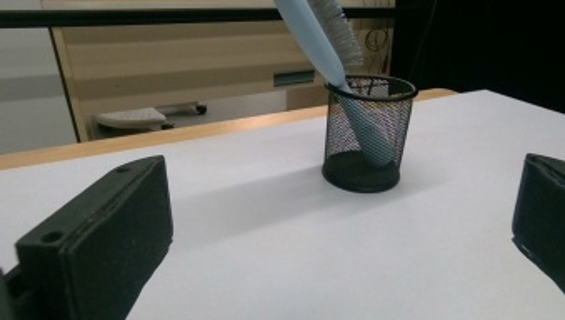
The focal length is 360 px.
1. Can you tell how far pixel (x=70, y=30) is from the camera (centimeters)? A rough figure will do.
Roughly 121 centimeters.
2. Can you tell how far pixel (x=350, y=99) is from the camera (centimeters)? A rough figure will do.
Roughly 31 centimeters.
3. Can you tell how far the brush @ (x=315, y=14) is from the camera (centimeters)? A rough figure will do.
Roughly 28 centimeters.
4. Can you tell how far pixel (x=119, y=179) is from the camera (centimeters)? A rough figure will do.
Roughly 8 centimeters.
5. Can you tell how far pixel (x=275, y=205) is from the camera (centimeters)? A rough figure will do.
Roughly 33 centimeters.
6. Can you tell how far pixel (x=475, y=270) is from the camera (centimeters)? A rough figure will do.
Roughly 26 centimeters.
